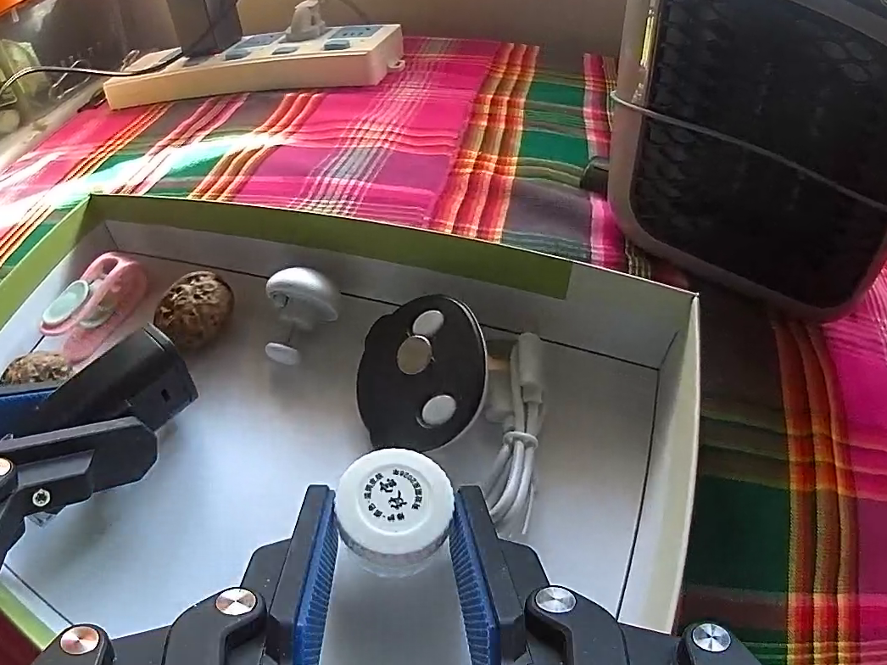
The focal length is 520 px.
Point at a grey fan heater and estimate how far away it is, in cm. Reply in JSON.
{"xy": [774, 116], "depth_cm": 11.3}
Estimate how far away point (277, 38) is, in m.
0.346
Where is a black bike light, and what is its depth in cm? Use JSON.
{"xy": [138, 366], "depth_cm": 13.5}
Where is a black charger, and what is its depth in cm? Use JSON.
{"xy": [204, 15], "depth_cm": 31.2}
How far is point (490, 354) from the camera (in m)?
0.157
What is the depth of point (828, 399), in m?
0.138
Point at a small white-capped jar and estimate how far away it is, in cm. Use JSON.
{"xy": [394, 502], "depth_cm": 11.3}
